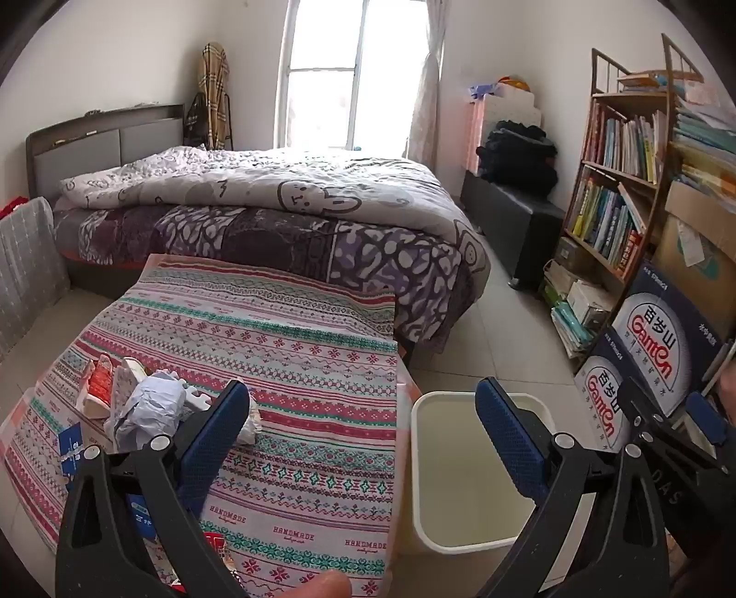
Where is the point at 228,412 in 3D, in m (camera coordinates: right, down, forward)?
(-0.047, 0.038, 0.087)

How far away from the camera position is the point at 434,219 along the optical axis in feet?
1.987

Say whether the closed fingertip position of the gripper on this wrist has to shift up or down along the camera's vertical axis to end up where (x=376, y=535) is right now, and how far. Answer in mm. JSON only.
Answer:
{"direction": "down", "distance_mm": 193}

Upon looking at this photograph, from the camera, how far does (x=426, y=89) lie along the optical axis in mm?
1793

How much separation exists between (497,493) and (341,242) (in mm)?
592

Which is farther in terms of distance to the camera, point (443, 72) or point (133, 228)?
point (443, 72)

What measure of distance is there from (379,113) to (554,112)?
150.2 centimetres

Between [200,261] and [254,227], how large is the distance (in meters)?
0.158

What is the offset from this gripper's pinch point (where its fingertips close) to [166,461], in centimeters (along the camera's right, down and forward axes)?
(-5.1, 0.6, -7.8)

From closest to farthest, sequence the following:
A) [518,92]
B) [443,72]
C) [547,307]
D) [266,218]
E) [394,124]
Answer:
[266,218] → [547,307] → [518,92] → [443,72] → [394,124]

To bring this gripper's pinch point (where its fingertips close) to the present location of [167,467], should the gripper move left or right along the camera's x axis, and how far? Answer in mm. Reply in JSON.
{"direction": "left", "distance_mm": 50}

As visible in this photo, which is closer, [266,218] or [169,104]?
[266,218]

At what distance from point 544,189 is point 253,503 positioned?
197.0 cm

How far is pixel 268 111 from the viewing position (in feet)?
7.021

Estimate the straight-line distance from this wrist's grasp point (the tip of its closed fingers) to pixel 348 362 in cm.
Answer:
28.2

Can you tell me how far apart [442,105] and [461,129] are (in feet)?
0.884

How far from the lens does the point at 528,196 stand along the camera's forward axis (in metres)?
1.288

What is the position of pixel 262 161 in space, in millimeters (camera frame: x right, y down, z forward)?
(-520, -745, 1272)

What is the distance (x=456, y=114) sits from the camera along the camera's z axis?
1.920 metres

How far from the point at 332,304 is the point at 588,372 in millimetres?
816

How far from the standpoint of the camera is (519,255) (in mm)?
1112

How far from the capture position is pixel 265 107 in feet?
6.953

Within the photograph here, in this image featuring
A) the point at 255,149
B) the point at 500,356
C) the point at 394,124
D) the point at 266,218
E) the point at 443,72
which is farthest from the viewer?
the point at 255,149

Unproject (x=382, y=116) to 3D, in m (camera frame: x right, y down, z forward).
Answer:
(0.177, -1.694, 2.138)

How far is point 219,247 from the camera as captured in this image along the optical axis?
1.977 feet

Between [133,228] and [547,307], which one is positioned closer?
[133,228]

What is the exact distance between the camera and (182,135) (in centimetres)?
176.7
